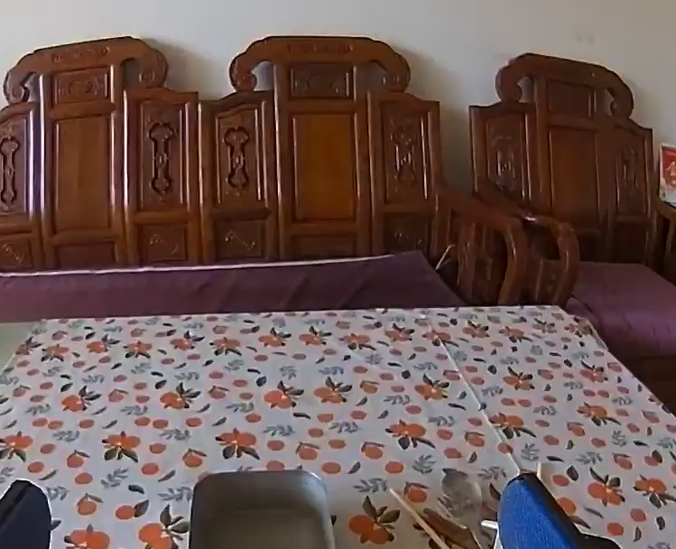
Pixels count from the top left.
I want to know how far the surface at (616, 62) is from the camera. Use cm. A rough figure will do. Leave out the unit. 168
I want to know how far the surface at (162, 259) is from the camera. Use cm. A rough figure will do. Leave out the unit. 157
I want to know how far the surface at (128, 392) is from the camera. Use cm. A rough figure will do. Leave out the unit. 72
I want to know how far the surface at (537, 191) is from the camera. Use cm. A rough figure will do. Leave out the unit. 169
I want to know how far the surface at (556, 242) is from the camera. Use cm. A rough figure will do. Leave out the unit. 123
